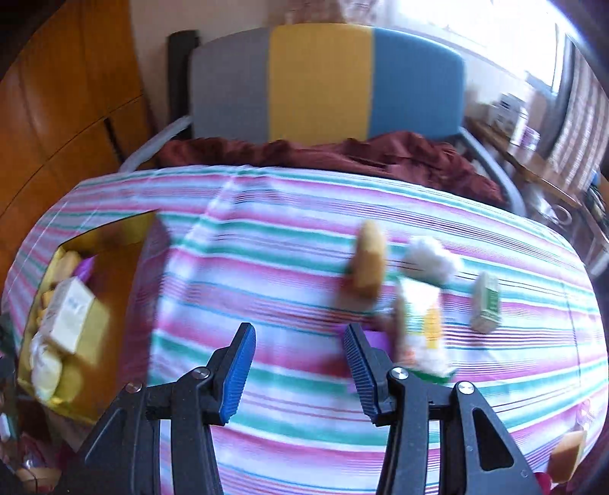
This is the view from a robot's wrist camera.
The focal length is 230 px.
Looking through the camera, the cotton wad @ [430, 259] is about 9.7 inches away.
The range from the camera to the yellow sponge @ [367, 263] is 8.3 inches.
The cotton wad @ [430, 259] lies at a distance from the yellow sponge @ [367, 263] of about 3.9 inches.
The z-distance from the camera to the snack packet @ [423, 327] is 7.0 inches.
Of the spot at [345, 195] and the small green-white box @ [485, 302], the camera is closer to the small green-white box @ [485, 302].
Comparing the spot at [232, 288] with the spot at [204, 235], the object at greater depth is the spot at [204, 235].
